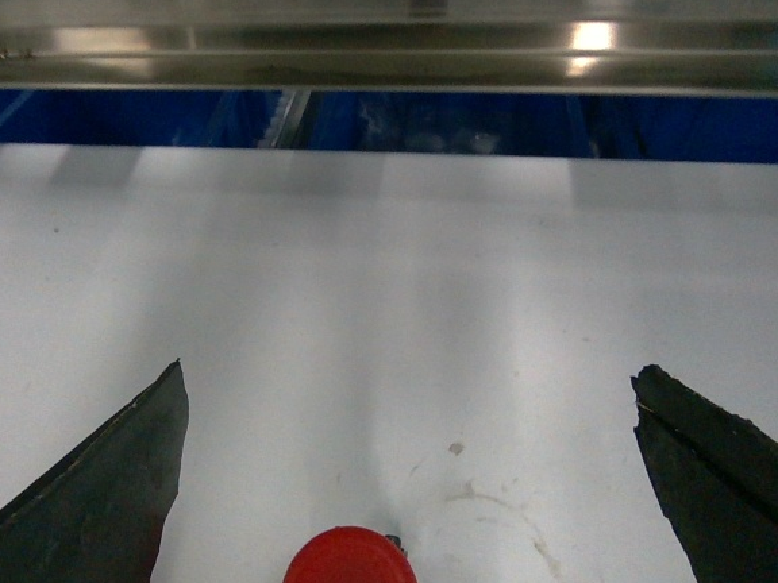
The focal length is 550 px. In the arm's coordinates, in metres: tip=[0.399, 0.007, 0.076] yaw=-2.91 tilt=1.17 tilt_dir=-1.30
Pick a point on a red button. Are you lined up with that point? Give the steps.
Red button: at (347, 558)
Going straight down, the gripper lands at: (417, 539)
Gap right in the image ≈ -0.019 m
Gap up in the image ≈ -0.016 m
Image right, in the arm's axes = (cos(yaw), sin(yaw)) = (cos(-2.91), sin(-2.91)) = (-0.973, -0.230)
Image up, in the arm's axes = (-sin(yaw), cos(yaw)) = (0.230, -0.973)
Move = gap right × image right + gap up × image up = -0.019 × (-0.973, -0.230) + (-0.016) × (0.230, -0.973) = (0.015, 0.020) m
New position = tip + move = (0.399, 0.007) + (0.015, 0.020) = (0.414, 0.027) m
Distance to move = √(0.015² + 0.020²) = 0.025 m
Lined up (within 0.02 m)? 0.025 ≥ 0.02, so no
